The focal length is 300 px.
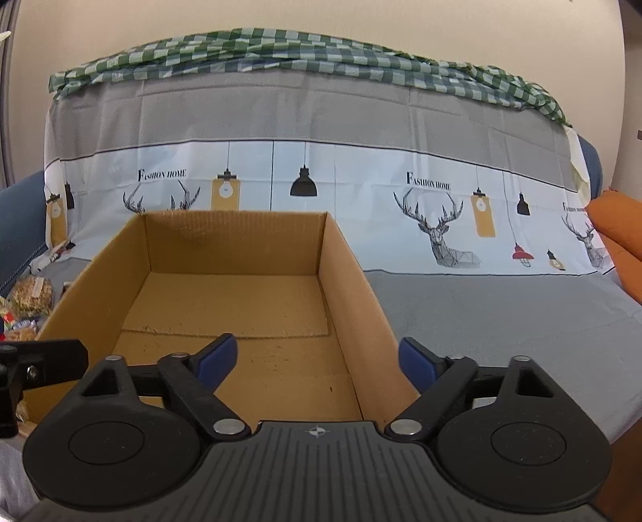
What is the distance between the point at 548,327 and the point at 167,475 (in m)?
0.58

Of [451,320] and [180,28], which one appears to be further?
[180,28]

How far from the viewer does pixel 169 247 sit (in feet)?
1.29

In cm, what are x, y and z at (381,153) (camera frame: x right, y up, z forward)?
(14.4, 26.5, 63.8)

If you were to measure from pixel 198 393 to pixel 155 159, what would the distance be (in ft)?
2.16

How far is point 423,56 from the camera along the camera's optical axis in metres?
0.70

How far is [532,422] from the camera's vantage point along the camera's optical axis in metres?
0.05

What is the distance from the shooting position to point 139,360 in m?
0.27

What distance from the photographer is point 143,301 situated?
14.13 inches

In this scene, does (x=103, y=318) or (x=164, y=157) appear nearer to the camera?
(x=103, y=318)

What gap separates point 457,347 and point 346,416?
0.683 ft

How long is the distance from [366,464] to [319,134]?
65.8cm

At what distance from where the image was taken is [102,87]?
479 mm

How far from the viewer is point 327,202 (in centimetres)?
63.3

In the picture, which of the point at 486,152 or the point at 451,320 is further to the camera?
the point at 486,152

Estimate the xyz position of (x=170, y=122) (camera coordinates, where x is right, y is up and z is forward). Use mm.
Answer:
(-329, 329, 554)

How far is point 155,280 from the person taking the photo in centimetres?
39.7
